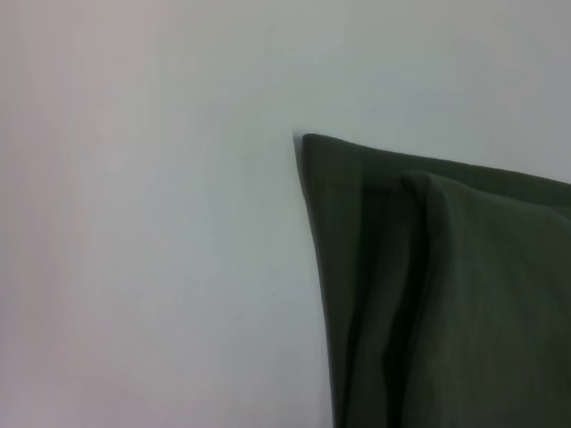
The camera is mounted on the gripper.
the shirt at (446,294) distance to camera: 8.8 inches.
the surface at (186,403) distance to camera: 6.5 inches.
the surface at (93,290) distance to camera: 6.4 inches.
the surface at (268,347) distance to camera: 7.3 inches.
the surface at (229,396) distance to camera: 6.9 inches.
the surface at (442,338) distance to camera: 8.5 inches.
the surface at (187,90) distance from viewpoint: 7.9 inches.
